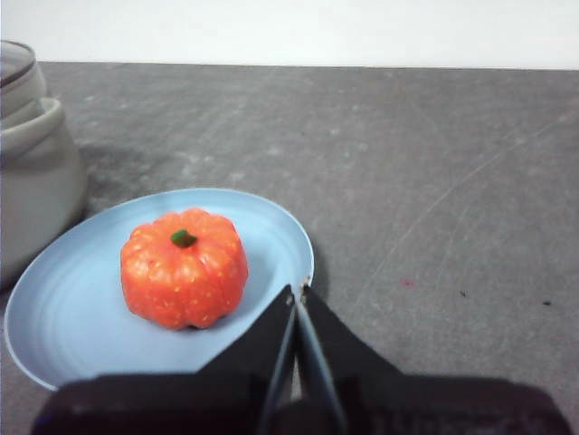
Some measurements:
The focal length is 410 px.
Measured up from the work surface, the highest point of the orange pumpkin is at 63 millimeters.
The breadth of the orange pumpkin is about 74 millimeters.
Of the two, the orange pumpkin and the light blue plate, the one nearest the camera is the orange pumpkin.
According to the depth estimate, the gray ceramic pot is 290 millimeters from the camera.
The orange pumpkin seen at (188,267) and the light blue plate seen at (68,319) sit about 104 millimeters from each other.
